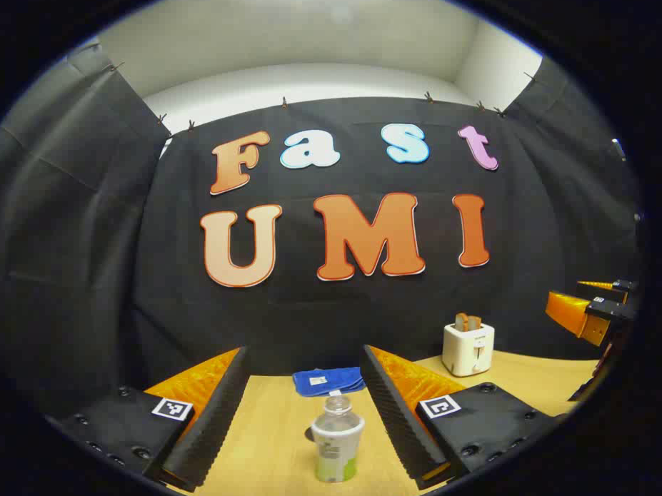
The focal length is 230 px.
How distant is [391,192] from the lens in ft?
2.45

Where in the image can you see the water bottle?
[336, 439]

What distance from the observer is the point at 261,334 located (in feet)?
2.12

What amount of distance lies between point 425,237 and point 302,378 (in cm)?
63.6

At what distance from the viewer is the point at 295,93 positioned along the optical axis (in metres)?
1.00

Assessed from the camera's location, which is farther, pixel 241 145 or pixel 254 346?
pixel 241 145

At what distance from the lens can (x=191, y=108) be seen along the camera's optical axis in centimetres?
97.5

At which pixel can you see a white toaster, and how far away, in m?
[468,349], 0.484 m

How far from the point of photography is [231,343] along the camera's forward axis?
635mm

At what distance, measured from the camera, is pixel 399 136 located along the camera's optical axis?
815 millimetres

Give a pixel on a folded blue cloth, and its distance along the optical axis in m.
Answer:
(328, 381), 0.566 m

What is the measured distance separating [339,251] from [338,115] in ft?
2.30

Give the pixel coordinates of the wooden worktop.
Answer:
(267, 447)

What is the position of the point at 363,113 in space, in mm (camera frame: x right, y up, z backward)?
(170, 681, -858)

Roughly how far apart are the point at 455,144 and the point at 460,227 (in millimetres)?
438

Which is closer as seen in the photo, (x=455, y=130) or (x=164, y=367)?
(x=164, y=367)

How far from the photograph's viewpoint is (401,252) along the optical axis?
0.69m

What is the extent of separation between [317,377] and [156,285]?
0.68m

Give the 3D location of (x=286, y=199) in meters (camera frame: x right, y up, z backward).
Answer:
(-0.147, 0.188, -0.747)

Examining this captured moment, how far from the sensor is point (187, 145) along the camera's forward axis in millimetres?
843
